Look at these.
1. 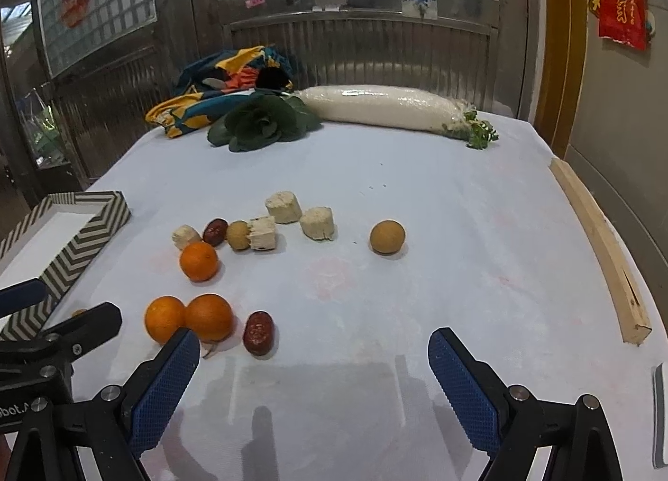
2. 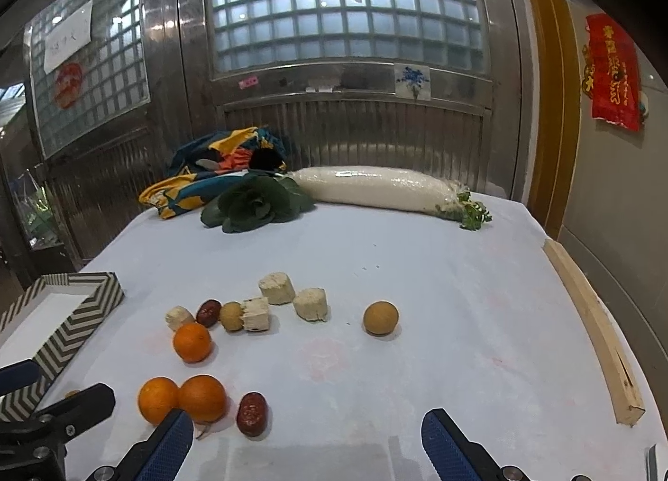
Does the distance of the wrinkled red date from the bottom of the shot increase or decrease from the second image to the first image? increase
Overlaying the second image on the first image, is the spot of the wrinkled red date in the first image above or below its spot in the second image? above
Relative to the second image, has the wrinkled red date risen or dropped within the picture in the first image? risen
